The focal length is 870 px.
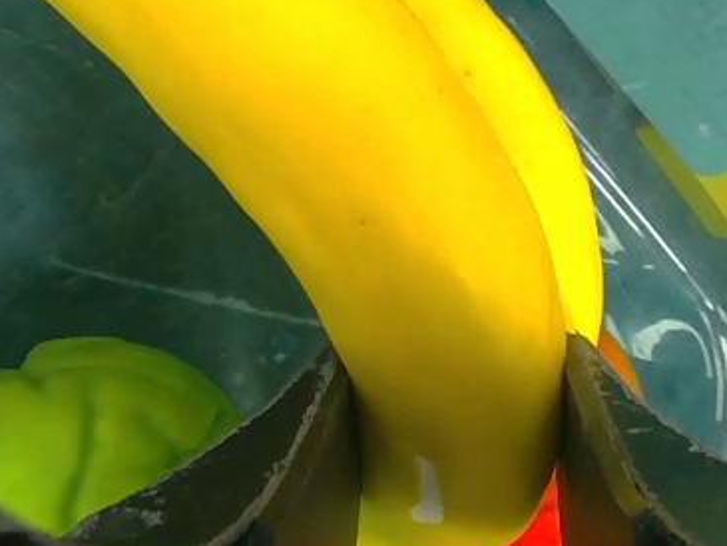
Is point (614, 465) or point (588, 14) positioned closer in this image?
point (614, 465)

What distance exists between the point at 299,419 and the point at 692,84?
14.8cm

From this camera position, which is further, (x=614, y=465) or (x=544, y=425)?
(x=544, y=425)

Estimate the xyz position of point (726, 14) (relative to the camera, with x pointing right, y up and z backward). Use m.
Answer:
(0.081, 0.058, -0.182)

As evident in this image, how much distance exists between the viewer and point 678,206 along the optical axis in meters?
0.267

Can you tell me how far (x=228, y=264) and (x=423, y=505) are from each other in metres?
0.094

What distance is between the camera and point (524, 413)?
0.393ft

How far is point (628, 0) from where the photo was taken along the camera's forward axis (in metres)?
0.195

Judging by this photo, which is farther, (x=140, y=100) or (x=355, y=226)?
(x=140, y=100)

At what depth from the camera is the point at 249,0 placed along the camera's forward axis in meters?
0.098

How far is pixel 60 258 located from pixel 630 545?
0.492 feet

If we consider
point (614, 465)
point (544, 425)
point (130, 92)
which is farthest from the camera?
point (130, 92)

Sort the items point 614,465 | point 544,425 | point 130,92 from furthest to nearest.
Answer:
point 130,92
point 544,425
point 614,465

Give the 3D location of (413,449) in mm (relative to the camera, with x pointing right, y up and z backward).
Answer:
(8, -25, -125)

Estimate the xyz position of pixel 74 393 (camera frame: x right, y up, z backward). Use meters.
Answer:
(-0.044, -0.018, -0.139)

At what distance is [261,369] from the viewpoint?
214mm

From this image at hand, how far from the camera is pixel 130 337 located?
0.656 feet

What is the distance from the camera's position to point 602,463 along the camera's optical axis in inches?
3.57

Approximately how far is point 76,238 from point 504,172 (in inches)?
4.51

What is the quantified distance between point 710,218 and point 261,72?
0.684 ft

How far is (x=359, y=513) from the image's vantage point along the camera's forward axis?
135 millimetres

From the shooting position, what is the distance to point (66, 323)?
0.194 m

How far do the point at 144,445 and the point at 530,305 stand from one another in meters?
0.063
